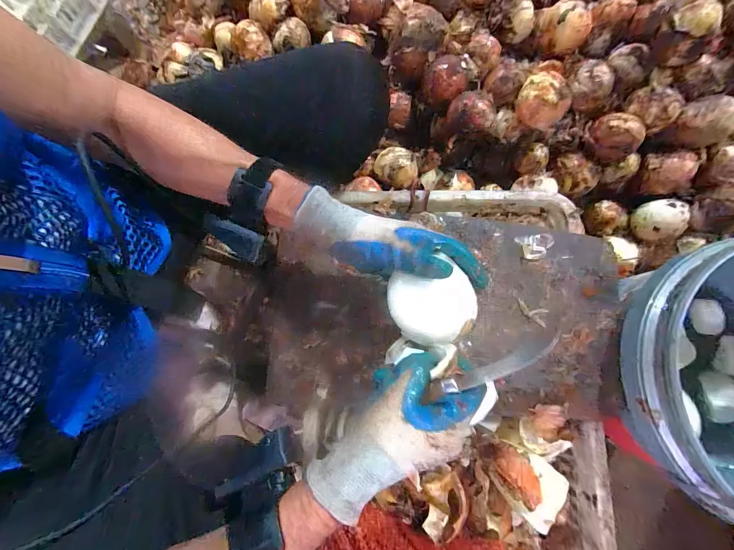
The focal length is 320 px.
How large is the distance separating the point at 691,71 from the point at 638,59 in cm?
8.7

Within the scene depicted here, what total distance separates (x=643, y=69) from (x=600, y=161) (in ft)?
0.544

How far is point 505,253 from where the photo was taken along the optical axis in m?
0.406

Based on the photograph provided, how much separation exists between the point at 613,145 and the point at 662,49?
0.167 metres

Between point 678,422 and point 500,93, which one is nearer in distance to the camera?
point 678,422

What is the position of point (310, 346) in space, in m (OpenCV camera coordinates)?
(-0.068, 0.087, 0.384)

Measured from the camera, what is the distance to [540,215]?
1.541ft

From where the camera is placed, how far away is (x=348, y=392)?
375mm

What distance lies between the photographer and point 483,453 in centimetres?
37.0

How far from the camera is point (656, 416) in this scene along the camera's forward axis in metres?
0.331

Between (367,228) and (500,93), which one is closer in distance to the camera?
(367,228)

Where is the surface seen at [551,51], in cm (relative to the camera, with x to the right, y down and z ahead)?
(35.2, -42.7, 60.5)

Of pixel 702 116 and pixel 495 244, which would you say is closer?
pixel 495 244

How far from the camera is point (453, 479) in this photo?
1.126 feet

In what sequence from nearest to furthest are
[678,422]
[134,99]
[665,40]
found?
[134,99], [678,422], [665,40]

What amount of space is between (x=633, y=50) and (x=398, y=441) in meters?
0.769

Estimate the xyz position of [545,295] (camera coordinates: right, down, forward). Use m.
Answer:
(0.221, 0.026, 0.393)

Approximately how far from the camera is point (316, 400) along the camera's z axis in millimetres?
376

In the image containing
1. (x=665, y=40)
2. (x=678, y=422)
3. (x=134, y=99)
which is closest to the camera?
(x=134, y=99)

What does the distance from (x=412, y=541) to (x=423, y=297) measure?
0.833ft

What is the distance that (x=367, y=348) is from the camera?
1.248ft

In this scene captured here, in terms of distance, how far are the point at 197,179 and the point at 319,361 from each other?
236mm

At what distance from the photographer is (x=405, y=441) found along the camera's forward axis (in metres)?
0.225
